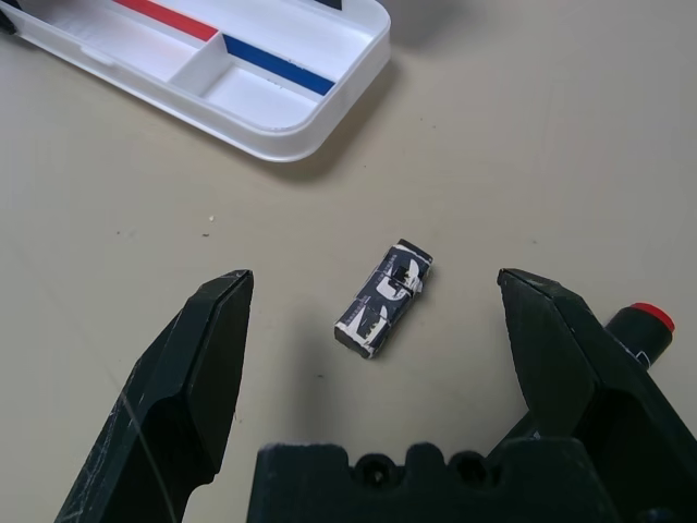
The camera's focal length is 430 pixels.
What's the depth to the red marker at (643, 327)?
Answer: I'd estimate 14.5 cm.
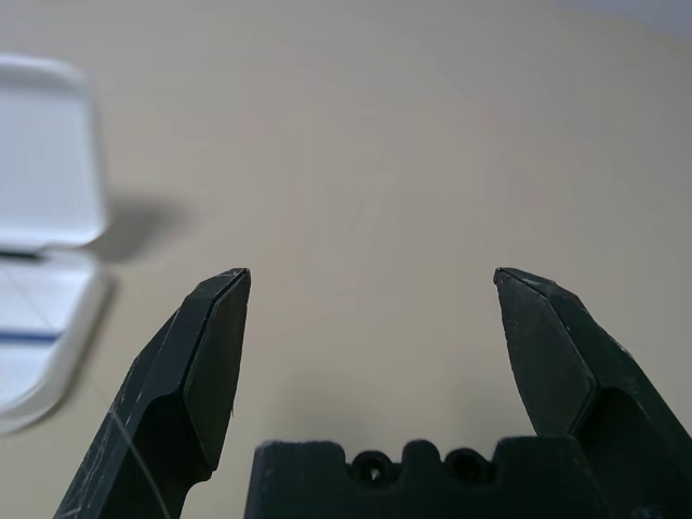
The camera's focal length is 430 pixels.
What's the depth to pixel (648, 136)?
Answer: I'd estimate 43.0 cm.
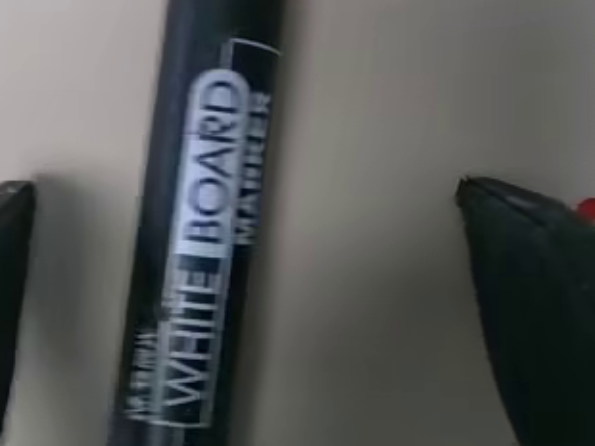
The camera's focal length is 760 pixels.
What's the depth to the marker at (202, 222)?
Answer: I'd estimate 11.1 cm.
